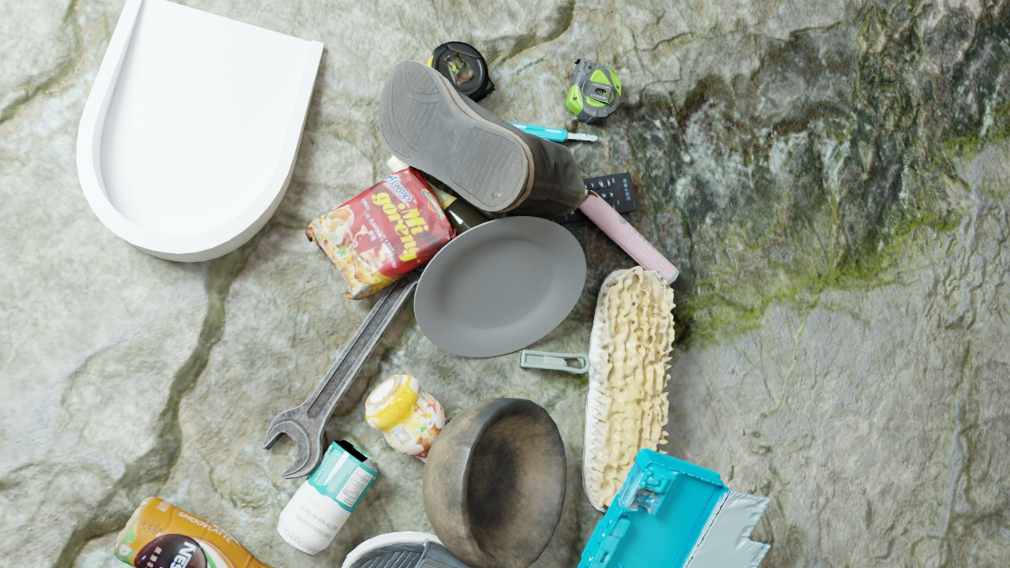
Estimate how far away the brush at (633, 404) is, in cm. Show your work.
Edge pixels: (623, 270), (604, 511)
Actual span across the view ≈ 26.0 cm
Span in the image = √((623 - 604)² + (511 - 270)²) = 242 px
Focal length ≈ 720 px
Distance = focal length · actual span / span in the image = 720 · 26.0 / 242 = 77.4 cm
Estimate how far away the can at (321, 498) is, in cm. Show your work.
Edge pixels: (360, 451), (292, 546)
Actual span across the view ≈ 11.1 cm
Span in the image = √((360 - 292)² + (546 - 451)²) = 117 px
Distance = focal length · actual span / span in the image = 720 · 11.1 / 117 = 68.3 cm
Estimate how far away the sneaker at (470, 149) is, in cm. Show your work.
Edge pixels: (382, 91), (579, 206)
Actual span across the view ≈ 22.7 cm
Span in the image = √((579 - 382)² + (206 - 91)²) = 228 px
Distance = focal length · actual span / span in the image = 720 · 22.7 / 228 = 71.7 cm
